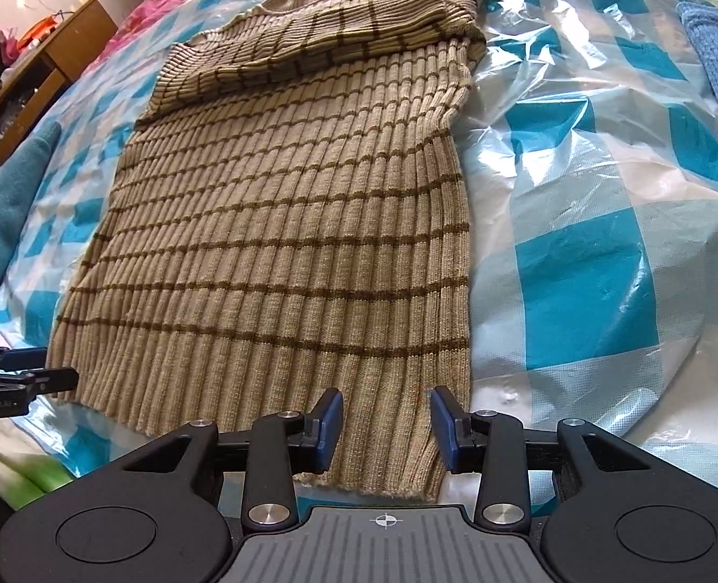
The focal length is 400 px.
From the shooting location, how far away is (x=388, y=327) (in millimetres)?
185

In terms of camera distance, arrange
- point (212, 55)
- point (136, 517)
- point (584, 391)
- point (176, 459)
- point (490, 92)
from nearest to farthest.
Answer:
point (136, 517), point (176, 459), point (584, 391), point (490, 92), point (212, 55)

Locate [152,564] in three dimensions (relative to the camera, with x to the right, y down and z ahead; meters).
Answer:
(-0.030, 0.038, 0.041)

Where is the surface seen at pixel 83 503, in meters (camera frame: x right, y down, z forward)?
(-0.049, 0.036, 0.050)

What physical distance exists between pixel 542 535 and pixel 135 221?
1.132 feet

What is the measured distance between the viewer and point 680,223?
0.381 feet

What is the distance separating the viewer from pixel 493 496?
0.059 metres

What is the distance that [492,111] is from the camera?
0.733ft

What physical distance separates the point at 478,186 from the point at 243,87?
0.256 metres

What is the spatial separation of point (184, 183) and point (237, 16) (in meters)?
0.301

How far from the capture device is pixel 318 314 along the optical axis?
0.643ft

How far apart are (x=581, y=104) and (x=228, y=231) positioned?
0.218 m

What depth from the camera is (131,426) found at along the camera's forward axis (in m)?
0.209

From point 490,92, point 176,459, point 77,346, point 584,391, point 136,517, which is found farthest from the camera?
point 77,346

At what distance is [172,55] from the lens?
0.393 metres

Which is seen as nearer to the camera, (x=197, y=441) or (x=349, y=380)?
(x=197, y=441)

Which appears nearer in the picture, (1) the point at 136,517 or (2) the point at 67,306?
(1) the point at 136,517

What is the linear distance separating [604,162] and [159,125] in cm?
40.1

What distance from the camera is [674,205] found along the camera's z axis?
12.0 cm

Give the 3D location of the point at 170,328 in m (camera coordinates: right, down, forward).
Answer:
(-0.115, 0.022, 0.223)

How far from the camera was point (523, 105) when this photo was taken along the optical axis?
8.23 inches
